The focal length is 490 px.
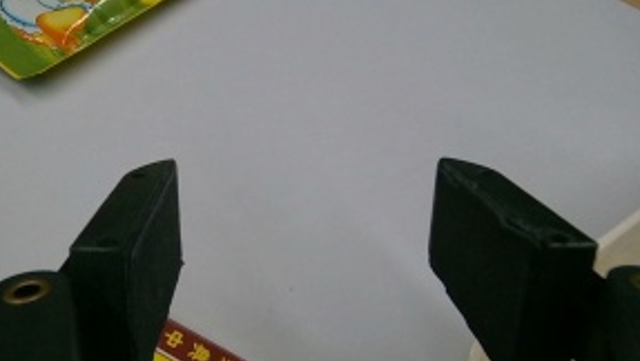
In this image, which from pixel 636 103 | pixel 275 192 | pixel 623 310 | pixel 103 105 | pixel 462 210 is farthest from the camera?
pixel 636 103

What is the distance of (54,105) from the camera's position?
257 mm

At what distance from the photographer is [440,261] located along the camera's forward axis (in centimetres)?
10.0

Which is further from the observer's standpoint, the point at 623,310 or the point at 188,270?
the point at 188,270

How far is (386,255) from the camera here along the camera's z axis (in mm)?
227

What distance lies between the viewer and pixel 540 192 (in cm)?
26.2

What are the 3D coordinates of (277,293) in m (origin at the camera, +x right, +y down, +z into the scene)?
(-0.019, 0.048, 0.209)

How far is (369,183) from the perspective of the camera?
0.828 ft

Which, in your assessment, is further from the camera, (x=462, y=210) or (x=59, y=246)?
(x=59, y=246)

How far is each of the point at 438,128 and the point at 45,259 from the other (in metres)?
0.21

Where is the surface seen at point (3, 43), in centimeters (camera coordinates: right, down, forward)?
(-18.5, -8.0, 26.1)

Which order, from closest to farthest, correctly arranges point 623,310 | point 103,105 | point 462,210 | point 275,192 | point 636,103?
point 623,310 → point 462,210 → point 275,192 → point 103,105 → point 636,103

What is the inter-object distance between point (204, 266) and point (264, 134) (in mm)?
84

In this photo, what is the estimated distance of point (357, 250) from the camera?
227 millimetres

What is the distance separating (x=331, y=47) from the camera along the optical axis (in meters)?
0.32

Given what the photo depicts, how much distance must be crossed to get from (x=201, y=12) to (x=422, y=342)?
0.25 m

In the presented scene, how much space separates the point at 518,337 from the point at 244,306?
0.14 metres

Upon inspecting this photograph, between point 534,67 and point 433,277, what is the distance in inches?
7.08

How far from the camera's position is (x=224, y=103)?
27.5 cm

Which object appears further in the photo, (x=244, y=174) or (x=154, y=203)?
(x=244, y=174)

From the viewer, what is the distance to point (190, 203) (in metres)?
0.23

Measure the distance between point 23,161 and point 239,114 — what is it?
11.6 cm

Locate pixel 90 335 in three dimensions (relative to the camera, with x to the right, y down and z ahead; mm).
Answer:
(-33, 23, 68)
